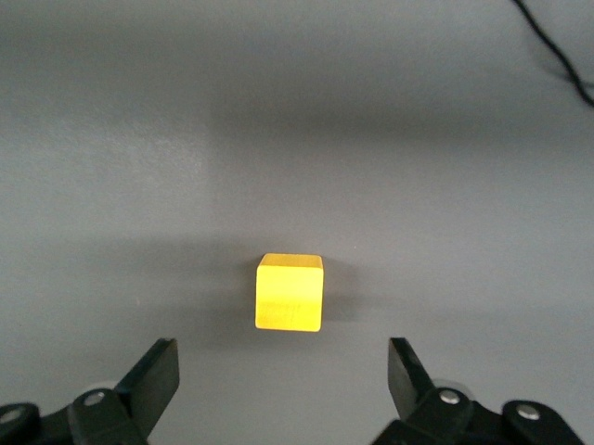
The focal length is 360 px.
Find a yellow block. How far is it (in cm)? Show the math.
Location: (290, 280)
Opposite edges: (256, 290), (322, 293)
Size in pixels = sqrt((322 - 256)^2 + (293 - 290)^2) = 66 px
Actual size: about 4.9 cm
Depth = focal length * actual size / size in pixels = 360 * 4.9 / 66 = 26.7 cm
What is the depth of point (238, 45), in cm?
29.9
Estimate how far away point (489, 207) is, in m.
0.309
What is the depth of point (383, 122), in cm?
30.3
